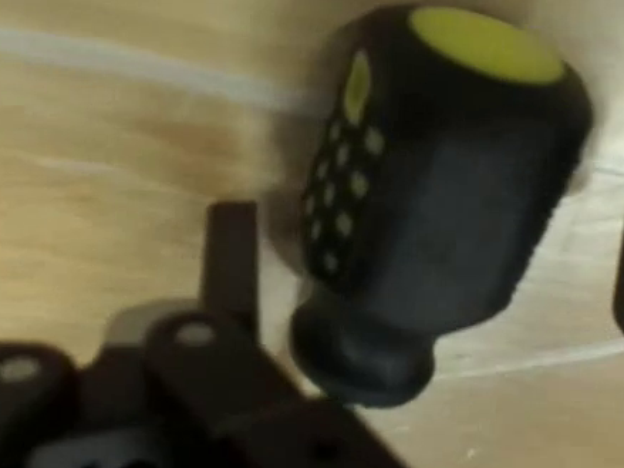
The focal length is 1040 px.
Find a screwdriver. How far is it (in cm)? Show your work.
Position in the image: (447, 188)
Edges: (306, 174), (535, 247)
Span in pixels = √((535 − 306)² + (247 − 174)²) = 240 px
Actual span ≈ 3.3 cm
Depth = focal length × actual span / span in pixels = 1040 × 3.3 / 240 = 14.3 cm
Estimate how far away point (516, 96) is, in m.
0.13
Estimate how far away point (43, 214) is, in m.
0.16
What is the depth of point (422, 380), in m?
0.16
